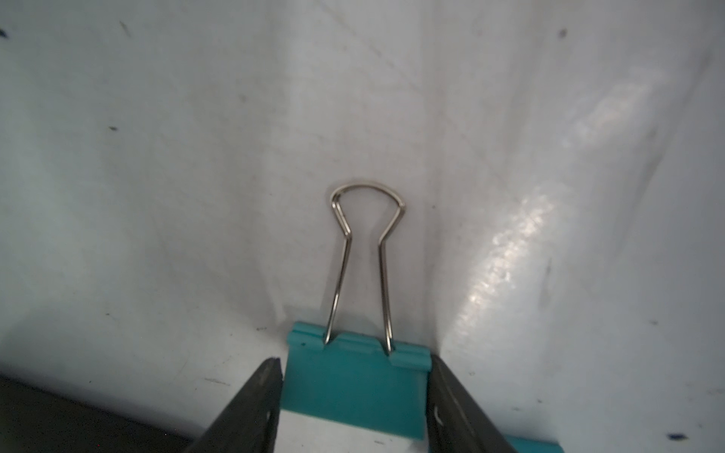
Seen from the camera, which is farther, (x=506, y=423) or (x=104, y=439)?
(x=104, y=439)

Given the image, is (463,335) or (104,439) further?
(104,439)

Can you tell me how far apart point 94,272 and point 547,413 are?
7.17 inches

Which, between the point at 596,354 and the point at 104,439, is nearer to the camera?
the point at 596,354

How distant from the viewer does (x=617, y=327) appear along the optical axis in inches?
2.75

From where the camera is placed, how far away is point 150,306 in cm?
10.8

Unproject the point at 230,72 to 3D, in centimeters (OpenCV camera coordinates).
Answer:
(-2.9, -3.4, 6.1)

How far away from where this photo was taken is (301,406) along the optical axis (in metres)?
0.085

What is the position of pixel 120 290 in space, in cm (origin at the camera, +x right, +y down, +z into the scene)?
(-9.9, 2.5, 10.7)

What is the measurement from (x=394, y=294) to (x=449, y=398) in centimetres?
3.1

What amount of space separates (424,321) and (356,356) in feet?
0.086

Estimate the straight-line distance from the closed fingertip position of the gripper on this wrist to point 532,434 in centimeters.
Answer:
7.1

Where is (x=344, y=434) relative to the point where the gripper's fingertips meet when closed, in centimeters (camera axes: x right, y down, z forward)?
(-0.5, 4.3, 2.7)

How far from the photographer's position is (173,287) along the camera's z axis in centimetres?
10.0

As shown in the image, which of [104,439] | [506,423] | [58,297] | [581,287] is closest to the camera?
[581,287]

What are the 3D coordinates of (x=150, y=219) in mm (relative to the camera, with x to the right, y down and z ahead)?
(-69, -2, 86)

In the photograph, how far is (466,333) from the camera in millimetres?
81

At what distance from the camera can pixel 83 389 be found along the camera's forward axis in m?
0.157

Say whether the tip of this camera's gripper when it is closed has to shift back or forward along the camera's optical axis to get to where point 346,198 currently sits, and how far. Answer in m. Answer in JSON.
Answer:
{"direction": "back", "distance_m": 0.026}

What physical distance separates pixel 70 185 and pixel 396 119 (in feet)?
0.365

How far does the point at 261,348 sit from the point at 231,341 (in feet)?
0.044

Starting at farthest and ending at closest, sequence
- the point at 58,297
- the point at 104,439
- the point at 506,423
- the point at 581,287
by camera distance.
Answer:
the point at 104,439, the point at 58,297, the point at 506,423, the point at 581,287

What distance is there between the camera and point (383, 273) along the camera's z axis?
76 mm

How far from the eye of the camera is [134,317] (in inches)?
4.48

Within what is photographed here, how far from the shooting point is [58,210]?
9.3cm

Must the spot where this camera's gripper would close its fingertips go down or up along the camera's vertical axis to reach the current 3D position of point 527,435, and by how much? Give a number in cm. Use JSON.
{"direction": "down", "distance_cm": 2.4}

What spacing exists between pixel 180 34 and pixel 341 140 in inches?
1.72
